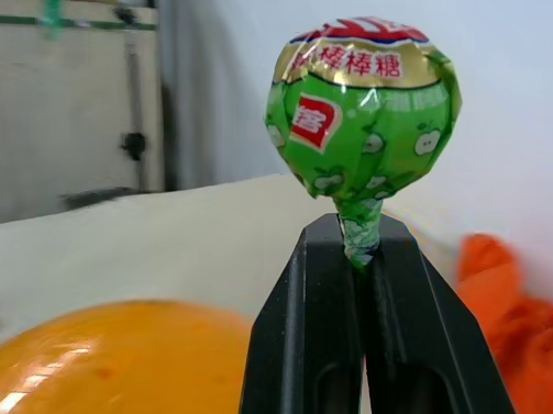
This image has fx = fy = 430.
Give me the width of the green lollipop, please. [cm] 3.0 cm
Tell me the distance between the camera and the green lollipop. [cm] 6.2 cm
